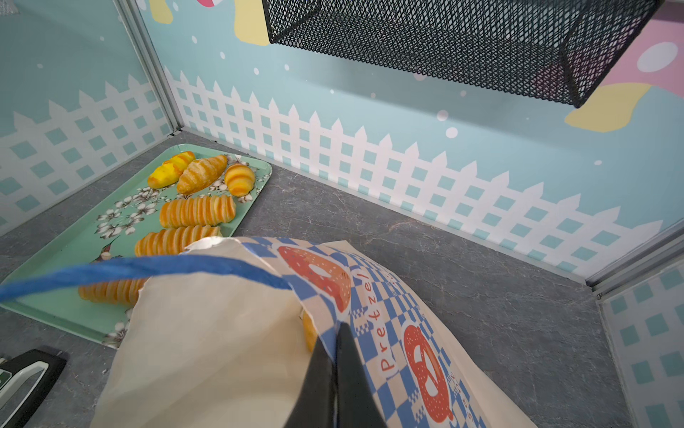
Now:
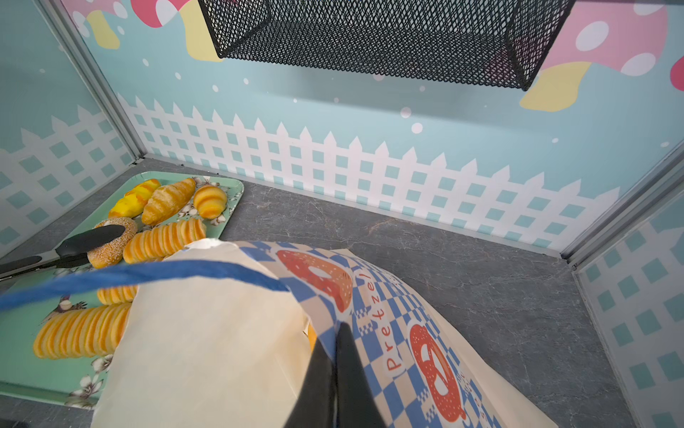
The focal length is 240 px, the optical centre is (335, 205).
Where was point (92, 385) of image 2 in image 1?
[125, 331]
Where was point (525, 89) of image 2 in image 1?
[577, 106]
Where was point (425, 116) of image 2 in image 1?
[461, 121]
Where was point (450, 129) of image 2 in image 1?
[487, 137]
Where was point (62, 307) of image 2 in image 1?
[103, 258]
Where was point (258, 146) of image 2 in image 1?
[289, 132]
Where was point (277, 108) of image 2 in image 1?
[314, 97]
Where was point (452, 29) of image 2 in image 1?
[510, 37]
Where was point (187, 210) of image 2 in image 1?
[218, 185]
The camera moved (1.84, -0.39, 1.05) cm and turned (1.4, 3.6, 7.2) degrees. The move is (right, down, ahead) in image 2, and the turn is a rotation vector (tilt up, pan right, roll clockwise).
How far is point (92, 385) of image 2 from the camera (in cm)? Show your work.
Same point in image 1: (125, 331)
Lens distortion: small, but non-square pixels can throw off triangulation
Depth by eye ≈ 34.0 cm
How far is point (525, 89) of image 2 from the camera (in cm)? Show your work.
Same point in image 1: (577, 106)
Lens distortion: small, but non-square pixels can throw off triangulation
Depth by eye ≈ 23.7 cm
